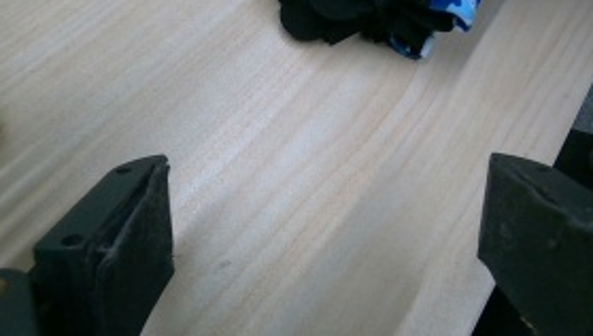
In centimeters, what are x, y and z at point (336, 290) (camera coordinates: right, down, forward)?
(1.0, 3.0, 11.4)

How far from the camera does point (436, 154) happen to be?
13.6 cm

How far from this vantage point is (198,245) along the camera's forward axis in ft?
0.38

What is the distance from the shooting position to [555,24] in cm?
16.8

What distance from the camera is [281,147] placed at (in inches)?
5.10

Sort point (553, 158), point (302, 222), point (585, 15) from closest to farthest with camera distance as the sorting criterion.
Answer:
point (302, 222)
point (553, 158)
point (585, 15)

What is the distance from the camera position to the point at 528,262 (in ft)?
0.26

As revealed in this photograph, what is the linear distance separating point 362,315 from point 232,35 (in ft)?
0.30

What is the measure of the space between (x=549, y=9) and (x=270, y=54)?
0.11m

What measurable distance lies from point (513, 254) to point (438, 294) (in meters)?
0.04

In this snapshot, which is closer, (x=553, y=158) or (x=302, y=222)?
(x=302, y=222)

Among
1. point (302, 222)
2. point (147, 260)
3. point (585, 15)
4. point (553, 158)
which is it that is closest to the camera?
point (147, 260)

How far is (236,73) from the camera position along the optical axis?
0.455 feet

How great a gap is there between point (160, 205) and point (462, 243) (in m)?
0.08

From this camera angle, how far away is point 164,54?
138 millimetres

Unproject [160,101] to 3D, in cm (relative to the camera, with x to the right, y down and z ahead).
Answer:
(-3.9, -1.9, 13.1)

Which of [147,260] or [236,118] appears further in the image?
[236,118]

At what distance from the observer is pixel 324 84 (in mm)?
142

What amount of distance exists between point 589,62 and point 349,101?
3.62 inches

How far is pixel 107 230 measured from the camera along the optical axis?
64 millimetres

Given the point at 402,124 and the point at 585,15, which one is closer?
the point at 402,124

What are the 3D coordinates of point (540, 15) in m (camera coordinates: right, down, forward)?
(0.091, -0.057, 0.169)

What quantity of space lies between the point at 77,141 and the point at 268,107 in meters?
0.05
